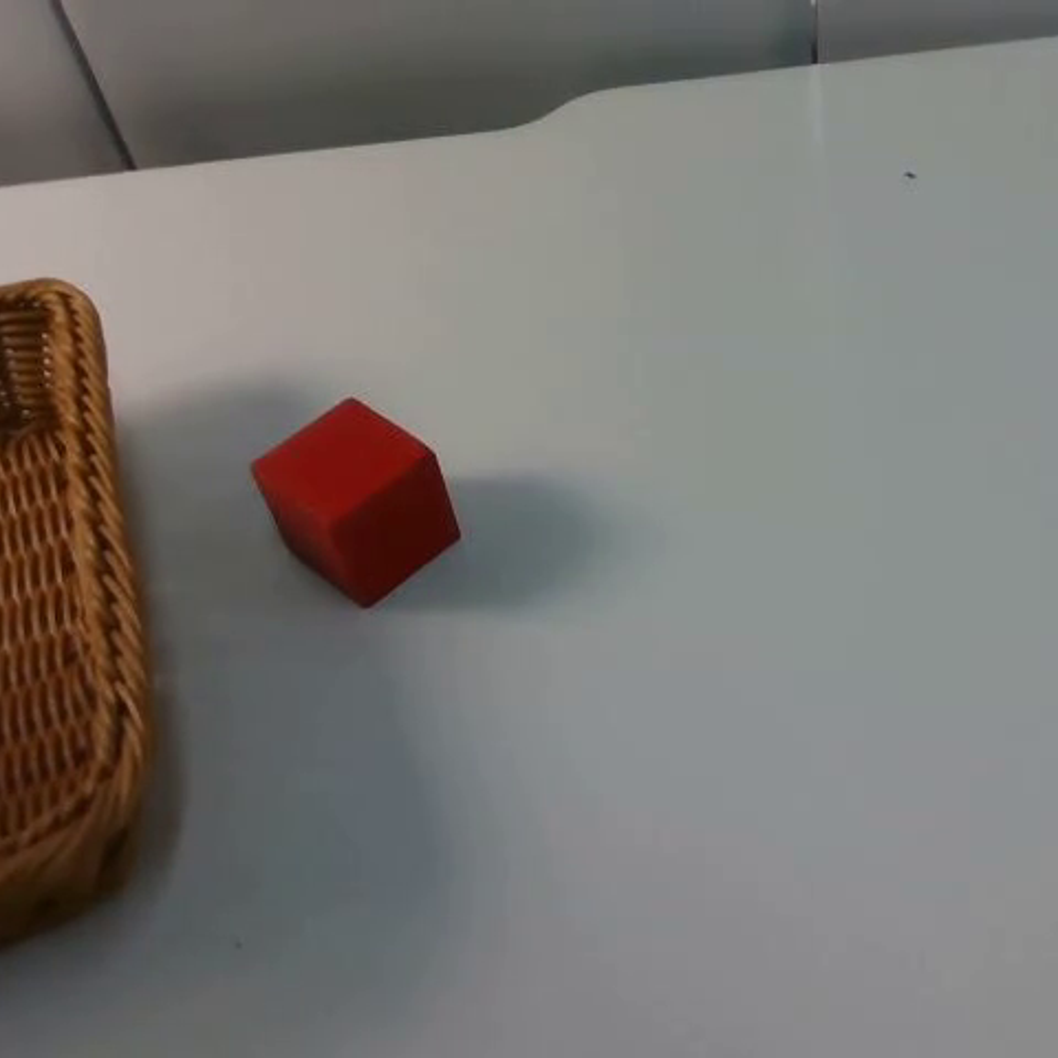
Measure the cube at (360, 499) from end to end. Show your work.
Physical size ≈ 7.0 cm
Edge pixels: (306, 424), (414, 575)
Size in the image = √((414 − 306)² + (575 − 424)²) = 186 px
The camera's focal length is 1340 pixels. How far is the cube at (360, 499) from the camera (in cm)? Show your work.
Distance from the camera = focal length × physical size / size in the image = 1340 × 7.0 / 186 = 50.4 cm
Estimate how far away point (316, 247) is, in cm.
67.6
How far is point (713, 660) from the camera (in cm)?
48.8
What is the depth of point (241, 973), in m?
0.42
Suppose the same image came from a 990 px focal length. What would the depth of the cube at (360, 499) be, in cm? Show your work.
Distance from the camera = focal length × physical size / size in the image = 990 × 7.0 / 186 = 37.3 cm
